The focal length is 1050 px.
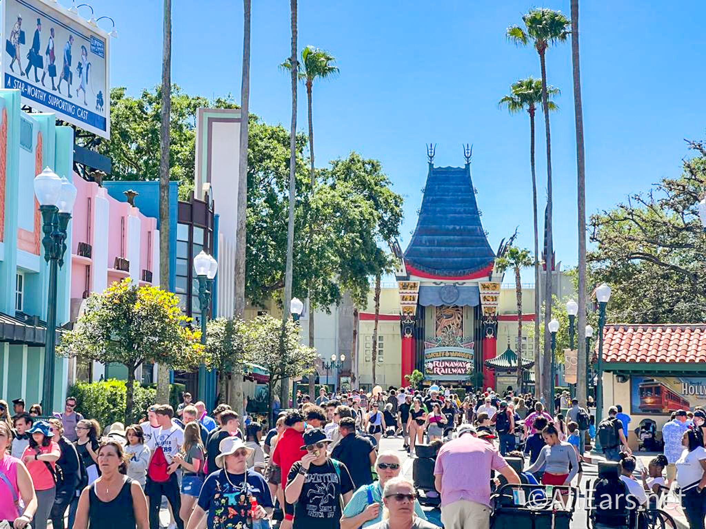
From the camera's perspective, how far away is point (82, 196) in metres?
29.0

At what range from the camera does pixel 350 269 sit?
54.4 m

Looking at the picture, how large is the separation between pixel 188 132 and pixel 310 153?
661 centimetres

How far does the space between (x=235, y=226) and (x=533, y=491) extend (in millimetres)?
35040

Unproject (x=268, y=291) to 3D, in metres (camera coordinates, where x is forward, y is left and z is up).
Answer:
(51.03, 4.11, -1.30)

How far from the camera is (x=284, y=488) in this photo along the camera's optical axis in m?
9.59

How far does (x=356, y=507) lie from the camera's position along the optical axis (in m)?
7.73

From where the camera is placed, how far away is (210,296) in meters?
21.2

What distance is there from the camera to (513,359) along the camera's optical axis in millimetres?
76000

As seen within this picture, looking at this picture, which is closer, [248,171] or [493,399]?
[493,399]

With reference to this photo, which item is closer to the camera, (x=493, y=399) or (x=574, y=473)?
(x=574, y=473)

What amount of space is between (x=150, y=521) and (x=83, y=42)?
23592 mm

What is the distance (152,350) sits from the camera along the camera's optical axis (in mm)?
19969

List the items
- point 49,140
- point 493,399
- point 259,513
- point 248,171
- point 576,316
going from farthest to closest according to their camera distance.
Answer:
point 576,316
point 248,171
point 493,399
point 49,140
point 259,513

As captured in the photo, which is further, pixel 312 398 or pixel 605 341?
pixel 312 398

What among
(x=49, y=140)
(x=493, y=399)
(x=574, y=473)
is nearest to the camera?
(x=574, y=473)

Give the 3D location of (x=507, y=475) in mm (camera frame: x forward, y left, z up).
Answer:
(9984, -1475, -2011)

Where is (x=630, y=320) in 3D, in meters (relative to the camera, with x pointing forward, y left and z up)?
(43.09, -11.43, -2.32)

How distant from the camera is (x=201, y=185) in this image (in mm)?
43531

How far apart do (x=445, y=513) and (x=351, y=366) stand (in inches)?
2739

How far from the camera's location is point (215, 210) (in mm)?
44562

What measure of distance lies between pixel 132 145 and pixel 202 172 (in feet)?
33.3

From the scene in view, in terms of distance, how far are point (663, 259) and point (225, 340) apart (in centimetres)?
2318
